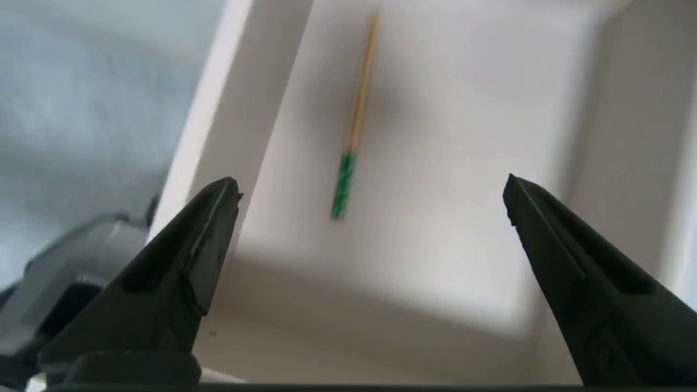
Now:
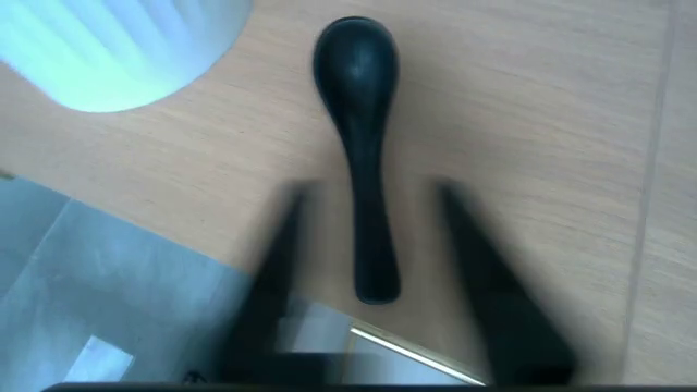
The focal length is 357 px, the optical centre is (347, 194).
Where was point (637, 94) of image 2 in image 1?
out of view
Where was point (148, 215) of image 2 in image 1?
out of view
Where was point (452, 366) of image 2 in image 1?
out of view
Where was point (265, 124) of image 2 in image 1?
out of view
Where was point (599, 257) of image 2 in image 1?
out of view
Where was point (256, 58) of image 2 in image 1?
out of view
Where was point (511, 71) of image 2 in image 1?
out of view
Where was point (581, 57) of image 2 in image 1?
out of view
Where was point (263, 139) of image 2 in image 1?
out of view
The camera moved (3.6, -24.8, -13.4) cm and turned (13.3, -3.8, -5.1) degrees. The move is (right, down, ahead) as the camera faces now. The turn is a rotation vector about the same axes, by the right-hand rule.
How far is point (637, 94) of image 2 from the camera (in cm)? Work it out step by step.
In image 1: out of view, so can't triangulate
Depth by eye ≈ 20.9 cm
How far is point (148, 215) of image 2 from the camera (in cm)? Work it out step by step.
In image 1: out of view, so can't triangulate
Depth by eye ≈ 19.9 cm
